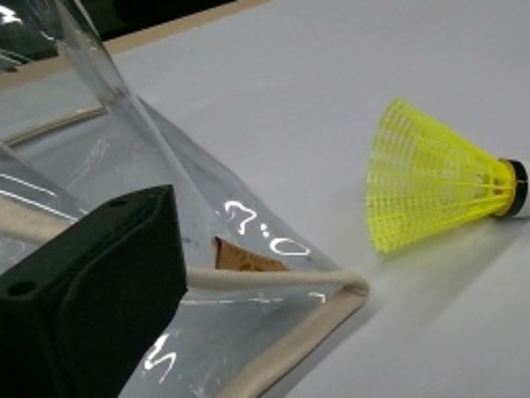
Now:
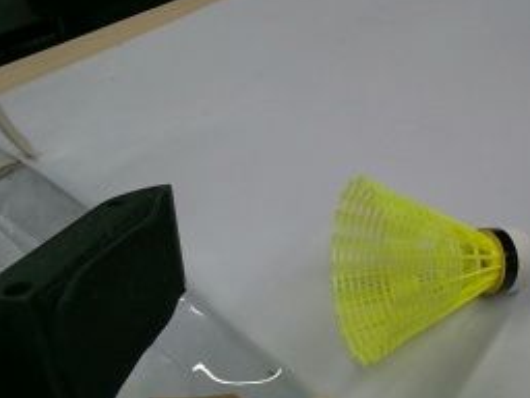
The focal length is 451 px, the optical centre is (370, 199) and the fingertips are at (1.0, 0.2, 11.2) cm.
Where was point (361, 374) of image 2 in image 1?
[385, 266]
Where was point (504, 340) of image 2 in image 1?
[510, 256]
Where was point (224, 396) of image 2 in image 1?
[270, 259]
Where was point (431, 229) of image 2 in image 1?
[454, 155]
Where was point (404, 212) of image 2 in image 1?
[433, 139]
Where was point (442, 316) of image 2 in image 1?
[457, 225]
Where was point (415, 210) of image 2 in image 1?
[442, 137]
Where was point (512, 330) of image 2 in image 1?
[519, 249]
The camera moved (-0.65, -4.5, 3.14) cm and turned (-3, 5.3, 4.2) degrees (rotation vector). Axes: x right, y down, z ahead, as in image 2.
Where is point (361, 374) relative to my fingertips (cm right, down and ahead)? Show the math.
In image 1: (385, 266)
Lens distortion: small
Corrected for the turn = (385, 266) rotated by (3, -5.3, -4.2) degrees = (347, 242)
Shift in y = 242 - 374 = -132 px
Pixels from centre = 242 - 199 = 43 px
Depth = (focal length * move down - pixels from centre * move ahead) / shift = (451 * (-4.5) - 43 * 3.14) / (-132) = (-2029.5 - 135.02) / (-132) = -2164.52 / (-132) = 16.4 cm
Right of the camera = (x - centre x) * depth / focal length = (361 - 370) * 16.4 / 451 = -0.3 cm
Down from the camera = (y - centre y) * depth / focal length = (374 - 199) * 16.4 / 451 = 6.4 cm
From the fingertips = (right, down, depth) - fingertips = (-0.3, 6.4, 16.4) - (1.0, 0.2, 11.2) = (-1.3, 6.2, 5.2) cm
Would closing now pinch that exact spot? no
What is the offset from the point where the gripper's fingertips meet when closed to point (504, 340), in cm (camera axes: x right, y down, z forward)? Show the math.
In image 1: (510, 256)
Lens distortion: small
Corrected for the turn = (510, 256) rotated by (3, -5.3, -4.2) degrees = (468, 222)
Shift in y = 222 - 340 = -118 px
Pixels from centre = 222 - 199 = 23 px
Depth = (focal length * move down - pixels from centre * move ahead) / shift = (451 * (-4.5) - 23 * 3.14) / (-118) = (-2029.5 - 72.22) / (-118) = -2101.72 / (-118) = 17.8 cm
Right of the camera = (x - centre x) * depth / focal length = (504 - 370) * 17.8 / 451 = 5.3 cm
Down from the camera = (y - centre y) * depth / focal length = (340 - 199) * 17.8 / 451 = 5.6 cm
From the fingertips = (right, down, depth) - fingertips = (5.3, 5.6, 17.8) - (1.0, 0.2, 11.2) = (4.3, 5.4, 6.6) cm
Would closing now pinch that exact spot? no
